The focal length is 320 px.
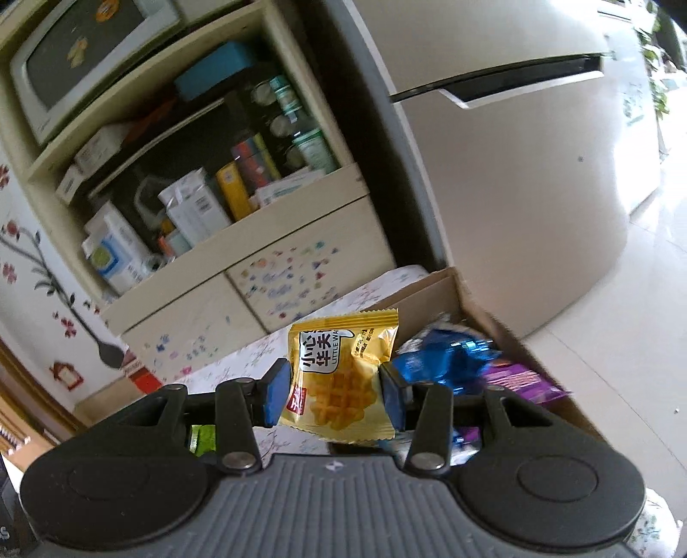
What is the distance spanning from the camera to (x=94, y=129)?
1.321ft

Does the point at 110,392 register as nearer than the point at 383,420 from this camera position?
No

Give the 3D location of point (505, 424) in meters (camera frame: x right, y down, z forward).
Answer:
(0.042, 0.032, 0.065)

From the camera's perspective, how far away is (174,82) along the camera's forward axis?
1.454 feet

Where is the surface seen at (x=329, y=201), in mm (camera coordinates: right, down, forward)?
(-5, -148, 499)

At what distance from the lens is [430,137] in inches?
15.06

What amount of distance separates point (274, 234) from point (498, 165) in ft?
1.22

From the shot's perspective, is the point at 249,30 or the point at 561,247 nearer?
the point at 249,30

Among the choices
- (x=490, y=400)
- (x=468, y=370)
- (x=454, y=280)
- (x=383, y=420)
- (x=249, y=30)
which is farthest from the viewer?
(x=249, y=30)

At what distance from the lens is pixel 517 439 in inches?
2.27

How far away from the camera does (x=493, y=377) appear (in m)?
0.22

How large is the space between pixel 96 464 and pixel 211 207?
0.47 meters

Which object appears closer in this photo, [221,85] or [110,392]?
[221,85]

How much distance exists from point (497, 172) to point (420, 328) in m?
0.28

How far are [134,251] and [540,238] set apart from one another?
0.74 metres

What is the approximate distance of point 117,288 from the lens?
1.648 ft

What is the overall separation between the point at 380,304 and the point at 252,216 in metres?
0.26

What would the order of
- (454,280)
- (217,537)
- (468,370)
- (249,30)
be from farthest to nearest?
1. (249,30)
2. (454,280)
3. (468,370)
4. (217,537)

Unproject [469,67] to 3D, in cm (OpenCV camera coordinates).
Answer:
(19.0, -31.5, 33.3)

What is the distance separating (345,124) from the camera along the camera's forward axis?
0.57 metres

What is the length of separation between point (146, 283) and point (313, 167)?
0.35 m

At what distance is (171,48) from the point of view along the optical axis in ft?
1.09

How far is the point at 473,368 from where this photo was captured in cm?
21.5
